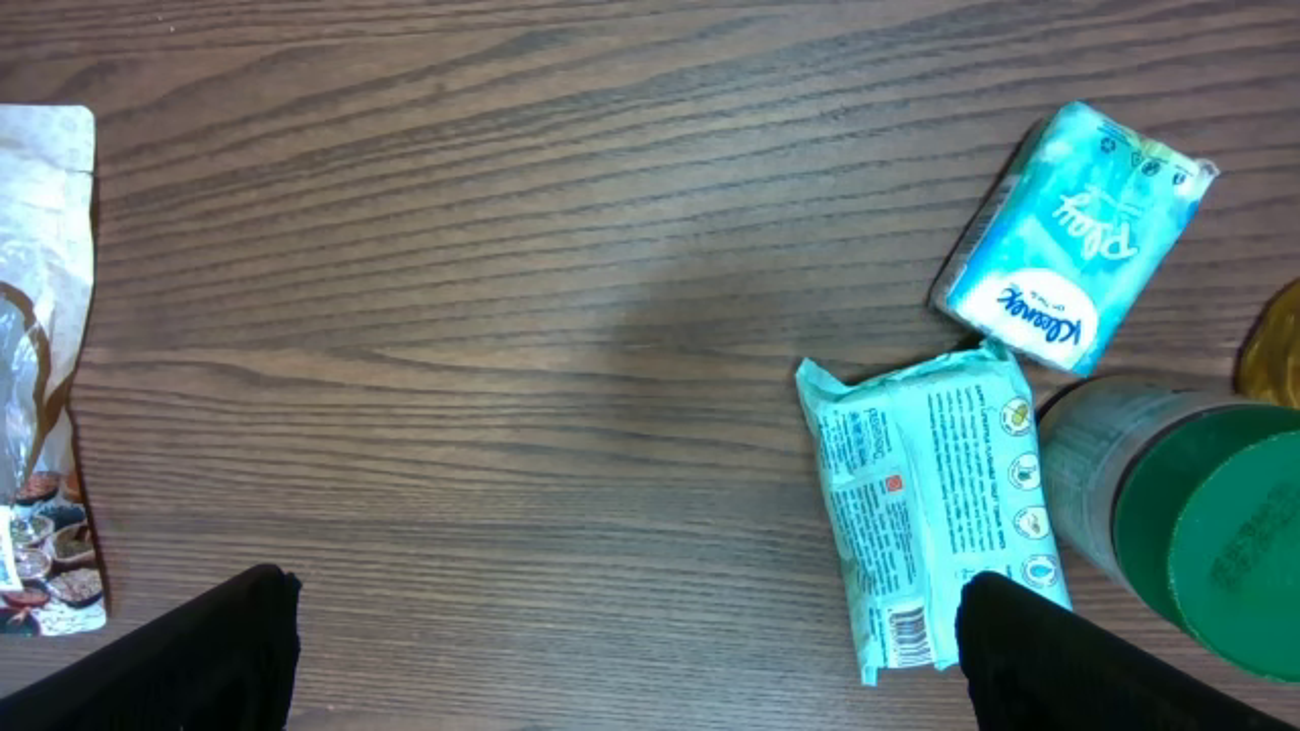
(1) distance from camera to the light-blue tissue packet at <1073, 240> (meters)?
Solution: 0.206 m from the camera.
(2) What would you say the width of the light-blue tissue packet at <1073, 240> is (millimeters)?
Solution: Looks like 56 mm.
